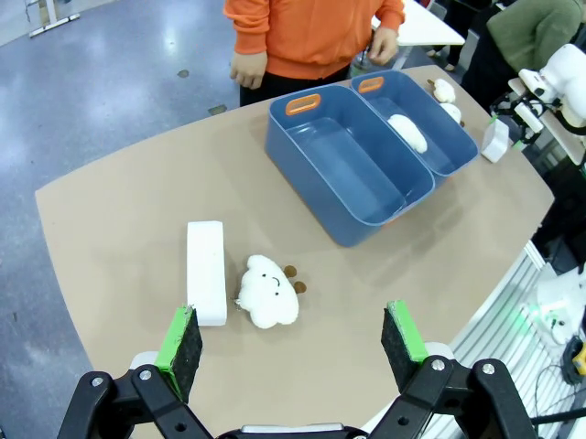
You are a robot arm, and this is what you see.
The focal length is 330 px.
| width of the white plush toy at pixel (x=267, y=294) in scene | 4 inches |
